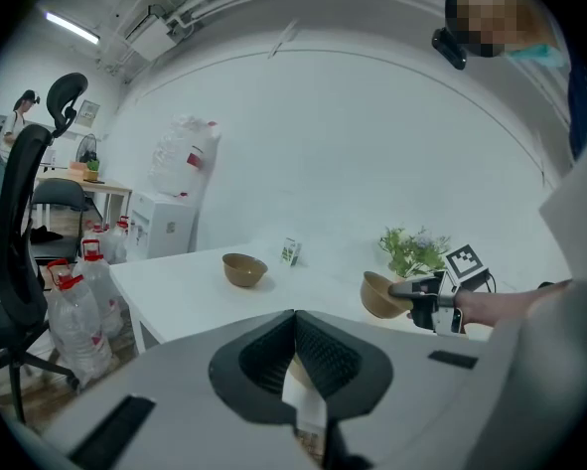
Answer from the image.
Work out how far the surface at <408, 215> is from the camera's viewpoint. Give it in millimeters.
Around 585 mm.
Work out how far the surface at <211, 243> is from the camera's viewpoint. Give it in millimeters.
Around 829 mm.
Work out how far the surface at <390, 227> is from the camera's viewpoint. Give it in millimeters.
Around 606 mm.
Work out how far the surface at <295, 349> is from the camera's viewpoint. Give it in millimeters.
Around 98 mm.
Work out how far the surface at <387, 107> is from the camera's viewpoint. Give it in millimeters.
Around 578 mm.
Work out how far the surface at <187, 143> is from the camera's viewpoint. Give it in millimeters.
Around 635 mm.
